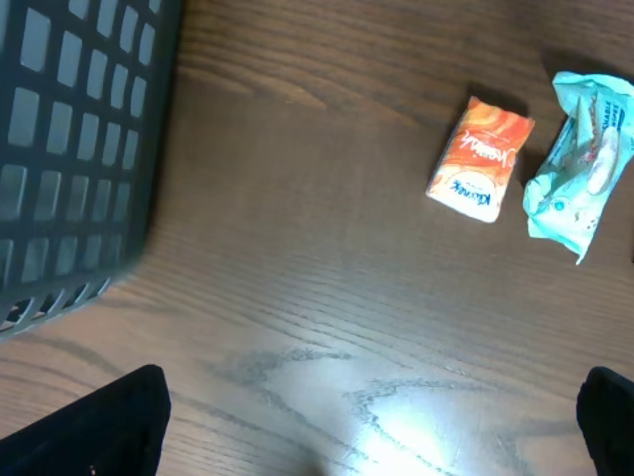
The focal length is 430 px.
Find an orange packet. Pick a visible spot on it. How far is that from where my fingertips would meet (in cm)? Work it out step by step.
Where the fingertips would meet: pixel (367, 390), depth ≈ 9.5 cm
Orange packet: pixel (480, 158), depth ≈ 28.4 cm
Ahead = object depth − fingertip depth = 28.4 − 9.5 = 18.9 cm
Right of the fingertips ≈ 7.3 cm
Down from the fingertips ≈ -8.7 cm
Total distance = √(ahead² + right² + down²) = √(18.9² + 7.3² + (-8.7)²) = 22.0 cm
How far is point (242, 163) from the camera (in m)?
0.336
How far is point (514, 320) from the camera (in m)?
0.318
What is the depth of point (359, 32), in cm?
32.6
